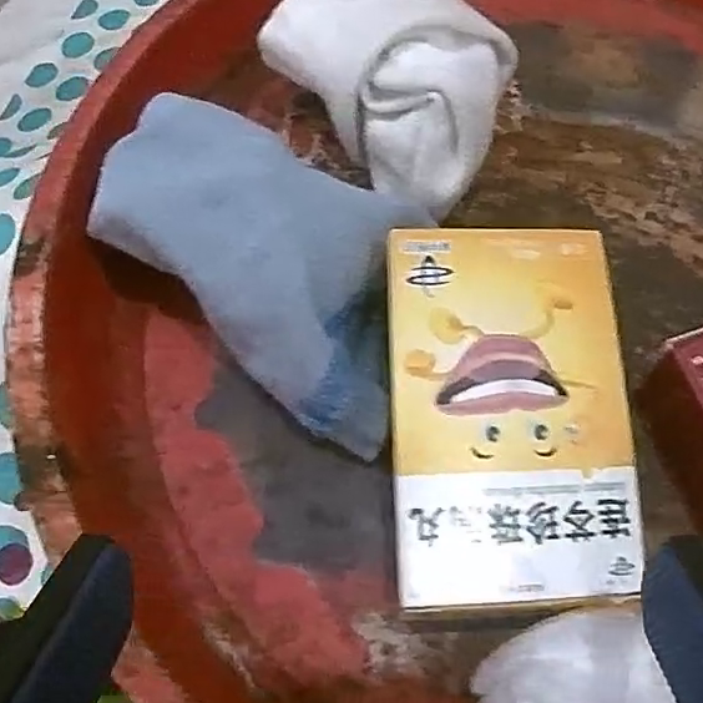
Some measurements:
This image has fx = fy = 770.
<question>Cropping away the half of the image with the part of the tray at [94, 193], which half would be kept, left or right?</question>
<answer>right</answer>
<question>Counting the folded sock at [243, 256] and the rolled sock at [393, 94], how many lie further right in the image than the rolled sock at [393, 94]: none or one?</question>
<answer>none</answer>
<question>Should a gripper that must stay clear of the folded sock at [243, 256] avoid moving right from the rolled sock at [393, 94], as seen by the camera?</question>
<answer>no</answer>
